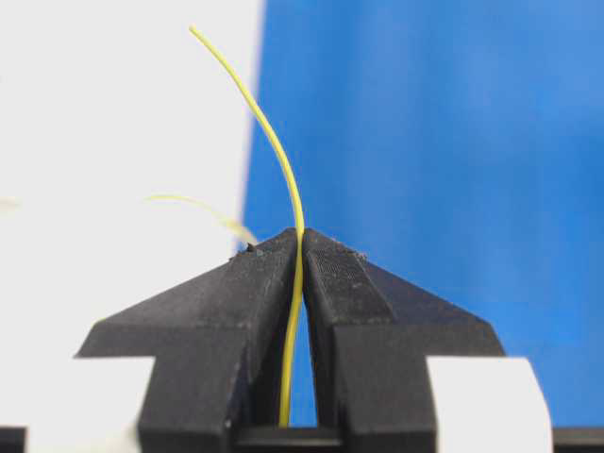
Which of point (444, 209) and point (409, 315) is at the greater distance from the camera? point (444, 209)
What's the depth of point (577, 139) in this frame, in inches? 13.0 in
Find the distance between point (418, 430) and the camera. Report lengths in inches. 2.5 in
Depth-wise, point (580, 37) or point (500, 396): which comes first? point (500, 396)
Tell me the distance from the viewpoint to point (383, 414). Report lengths in inches. 2.5 in
